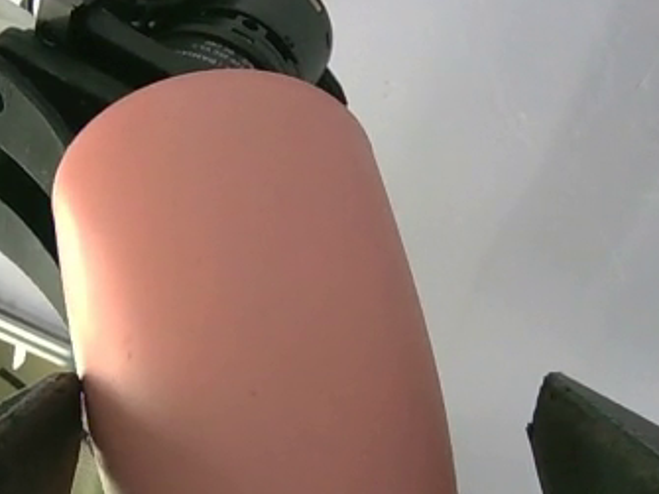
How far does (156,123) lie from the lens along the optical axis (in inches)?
6.01

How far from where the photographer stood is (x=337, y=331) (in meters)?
0.130

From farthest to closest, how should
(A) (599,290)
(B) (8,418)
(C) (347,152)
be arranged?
(A) (599,290) → (C) (347,152) → (B) (8,418)

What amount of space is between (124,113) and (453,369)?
70.6 cm

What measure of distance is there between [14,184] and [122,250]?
0.096m

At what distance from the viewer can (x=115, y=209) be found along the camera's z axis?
0.147m

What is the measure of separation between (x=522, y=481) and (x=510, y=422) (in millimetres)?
84

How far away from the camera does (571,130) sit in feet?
2.215

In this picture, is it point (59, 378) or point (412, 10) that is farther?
point (412, 10)

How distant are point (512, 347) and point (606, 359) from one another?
0.302 ft

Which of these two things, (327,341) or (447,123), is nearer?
(327,341)

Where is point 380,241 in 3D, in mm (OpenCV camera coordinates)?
(10, -1, 149)

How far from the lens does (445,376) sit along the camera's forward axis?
83.0cm

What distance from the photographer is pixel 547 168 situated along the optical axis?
69.5 cm

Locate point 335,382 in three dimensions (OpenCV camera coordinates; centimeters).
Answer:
(0.1, 2.2, 12.5)

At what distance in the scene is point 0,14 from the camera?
22.5cm

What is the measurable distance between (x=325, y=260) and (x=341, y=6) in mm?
585

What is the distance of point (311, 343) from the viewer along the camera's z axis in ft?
0.420

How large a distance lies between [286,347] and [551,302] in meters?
0.667

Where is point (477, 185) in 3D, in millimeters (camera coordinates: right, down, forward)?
(136, -56, 722)

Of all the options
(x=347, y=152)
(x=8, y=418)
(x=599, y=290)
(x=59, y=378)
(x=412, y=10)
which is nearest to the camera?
(x=8, y=418)

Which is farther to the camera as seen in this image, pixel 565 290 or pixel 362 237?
pixel 565 290

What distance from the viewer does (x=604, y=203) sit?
695 millimetres
